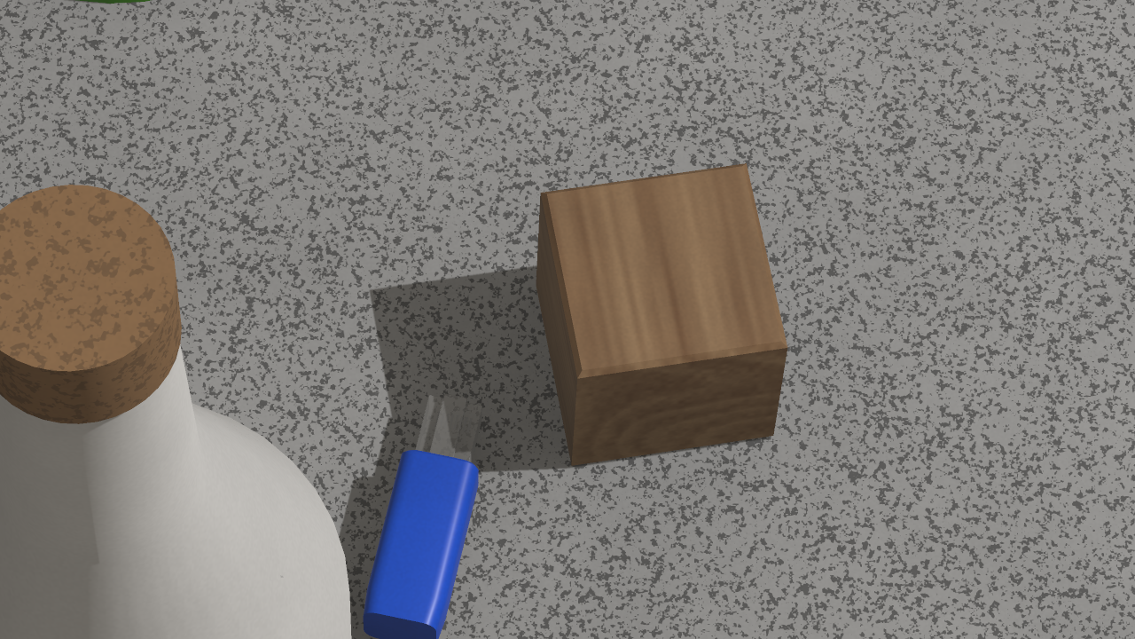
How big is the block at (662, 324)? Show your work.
True size: about 6.0 cm
Opposite edges: (641, 178), (681, 448)
Size in the image = sqrt((681 - 641)^2 + (448 - 178)^2) = 273 px
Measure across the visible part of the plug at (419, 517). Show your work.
True size: about 1.7 cm
Opposite edges: (387, 509), (466, 529)
Size in the image = sqrt((466 - 387)^2 + (529 - 509)^2) = 81 px
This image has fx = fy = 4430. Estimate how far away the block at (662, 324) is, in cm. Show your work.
Depth = focal length * true size / size in the image = 4430 * 6.0 / 273 = 97.4 cm
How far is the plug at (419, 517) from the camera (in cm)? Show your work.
Depth = focal length * true size / size in the image = 4430 * 1.7 / 81 = 93.0 cm
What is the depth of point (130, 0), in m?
1.000
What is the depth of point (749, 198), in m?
0.932
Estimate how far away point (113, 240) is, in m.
0.632
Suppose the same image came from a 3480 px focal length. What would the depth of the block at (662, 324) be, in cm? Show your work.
Depth = focal length * true size / size in the image = 3480 * 6.0 / 273 = 76.5 cm
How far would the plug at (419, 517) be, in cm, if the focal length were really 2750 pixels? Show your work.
Depth = focal length * true size / size in the image = 2750 * 1.7 / 81 = 57.7 cm
